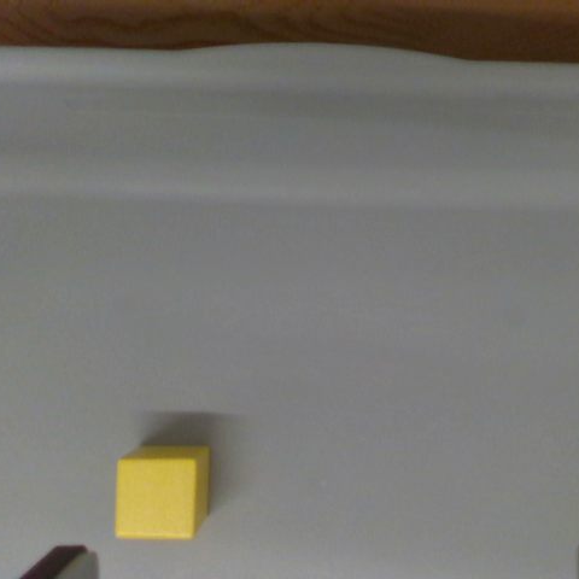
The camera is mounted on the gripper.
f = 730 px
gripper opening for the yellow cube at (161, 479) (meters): 0.053
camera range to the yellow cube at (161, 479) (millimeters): 406
